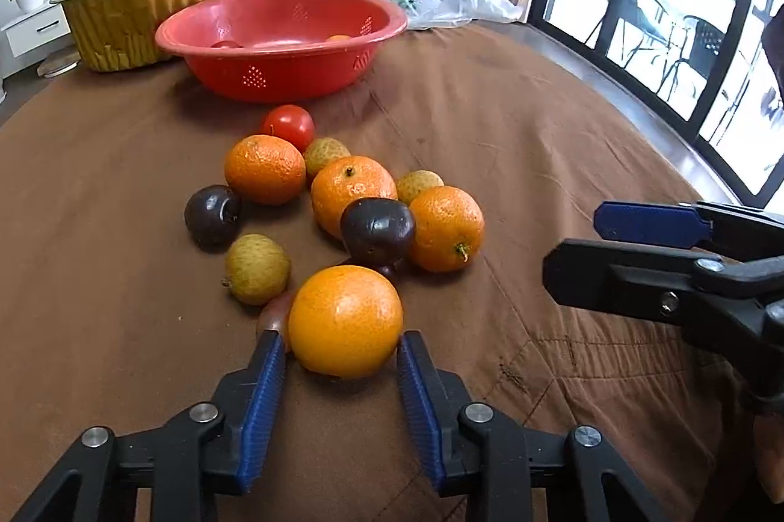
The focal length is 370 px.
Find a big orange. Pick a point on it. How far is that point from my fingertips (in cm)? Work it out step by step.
Where the fingertips would meet: pixel (339, 344), depth ≈ 13.1 cm
Big orange: pixel (346, 317), depth ≈ 11.1 cm
Forward = object depth − fingertip depth = 11.1 − 13.1 = -2.0 cm
Right of the fingertips ≈ 0.2 cm
Down from the fingertips ≈ -1.4 cm
Straight-line distance = √(forward² + right² + down²) = √((-2.0)² + 0.2² + (-1.4)²) = 2.4 cm
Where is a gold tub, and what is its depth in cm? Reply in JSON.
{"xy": [115, 12], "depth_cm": 24.3}
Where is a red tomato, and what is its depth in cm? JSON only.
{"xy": [289, 121], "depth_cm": 19.3}
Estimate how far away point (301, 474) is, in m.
0.110
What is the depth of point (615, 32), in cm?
157.8
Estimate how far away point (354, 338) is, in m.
0.110
